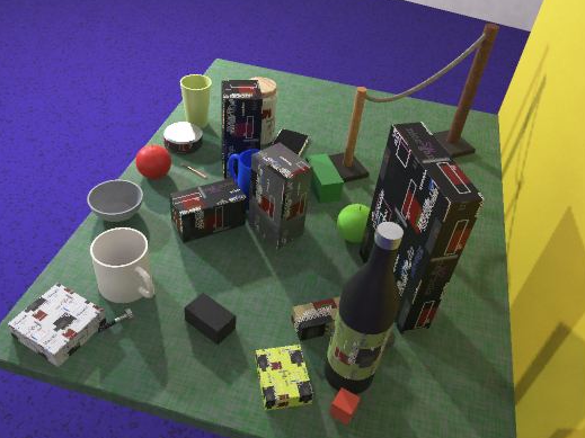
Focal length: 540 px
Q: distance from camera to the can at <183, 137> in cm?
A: 118.5cm
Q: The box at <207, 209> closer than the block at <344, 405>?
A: no
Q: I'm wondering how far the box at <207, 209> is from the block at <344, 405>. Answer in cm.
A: 41.7cm
